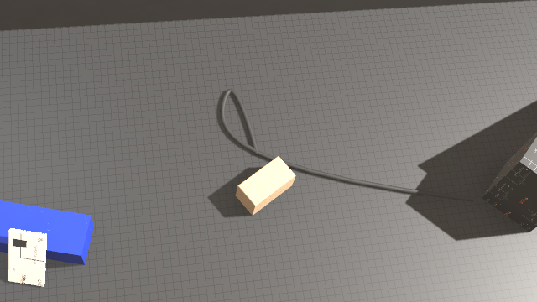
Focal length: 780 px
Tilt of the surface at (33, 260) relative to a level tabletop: 54 deg
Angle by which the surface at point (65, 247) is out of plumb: 89 deg
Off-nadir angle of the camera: 25 deg
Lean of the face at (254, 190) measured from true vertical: 90 deg
